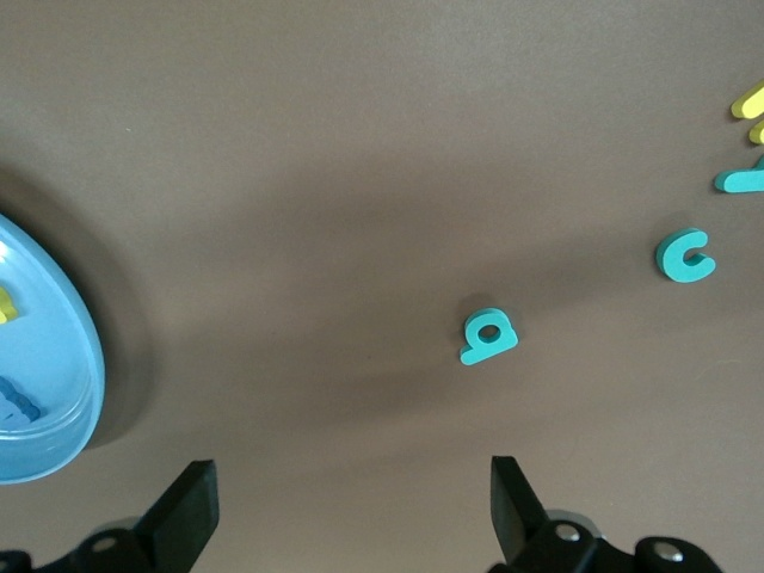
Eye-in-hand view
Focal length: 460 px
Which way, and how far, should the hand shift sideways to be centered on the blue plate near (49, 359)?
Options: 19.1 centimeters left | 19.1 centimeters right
19.1 centimeters left
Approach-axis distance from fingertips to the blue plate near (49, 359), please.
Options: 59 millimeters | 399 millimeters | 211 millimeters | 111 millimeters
111 millimeters
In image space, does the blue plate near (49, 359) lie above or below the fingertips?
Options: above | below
above
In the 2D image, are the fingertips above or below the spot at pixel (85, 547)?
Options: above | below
above
